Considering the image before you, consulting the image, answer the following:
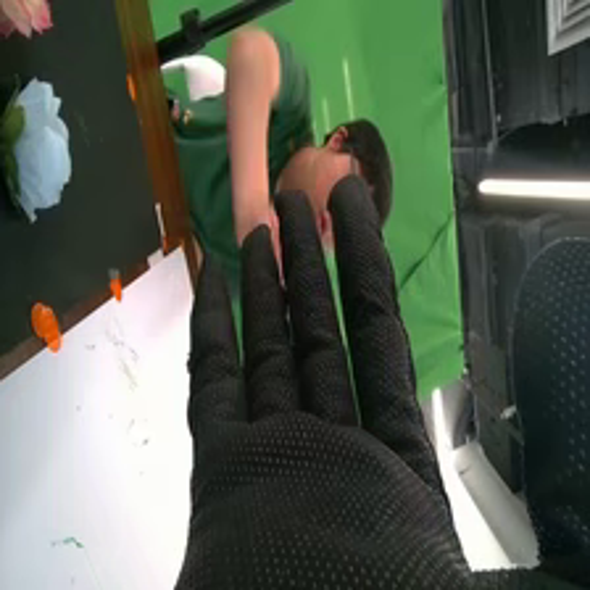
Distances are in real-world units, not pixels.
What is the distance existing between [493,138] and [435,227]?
1.545m

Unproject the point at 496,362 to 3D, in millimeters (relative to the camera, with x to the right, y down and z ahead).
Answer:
(2028, 398, 3014)

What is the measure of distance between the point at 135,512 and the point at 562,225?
9.157ft

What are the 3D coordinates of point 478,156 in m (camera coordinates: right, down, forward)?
(1.692, -0.720, 2.773)

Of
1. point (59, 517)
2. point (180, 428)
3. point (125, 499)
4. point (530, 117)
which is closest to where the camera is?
point (59, 517)

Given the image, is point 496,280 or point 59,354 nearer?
point 59,354

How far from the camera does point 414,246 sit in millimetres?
1572

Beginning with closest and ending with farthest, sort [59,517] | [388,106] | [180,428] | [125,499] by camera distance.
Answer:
[59,517] < [125,499] < [180,428] < [388,106]

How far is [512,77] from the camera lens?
2371 mm

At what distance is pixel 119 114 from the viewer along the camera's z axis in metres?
0.337

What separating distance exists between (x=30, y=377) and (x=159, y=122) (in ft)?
1.132

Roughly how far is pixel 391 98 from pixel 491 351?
2.387 metres

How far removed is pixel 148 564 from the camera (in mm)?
258

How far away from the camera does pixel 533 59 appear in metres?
2.211

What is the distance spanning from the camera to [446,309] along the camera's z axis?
1.639 meters

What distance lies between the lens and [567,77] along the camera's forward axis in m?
2.043

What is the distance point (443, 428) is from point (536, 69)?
249.2 centimetres

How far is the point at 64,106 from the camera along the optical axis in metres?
0.245

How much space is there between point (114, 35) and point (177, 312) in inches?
8.12

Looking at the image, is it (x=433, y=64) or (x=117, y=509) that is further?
(x=433, y=64)

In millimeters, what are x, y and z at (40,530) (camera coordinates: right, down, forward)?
(-147, 77, 169)

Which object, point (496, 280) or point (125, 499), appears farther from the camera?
point (496, 280)

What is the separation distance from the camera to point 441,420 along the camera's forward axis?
378.4 cm
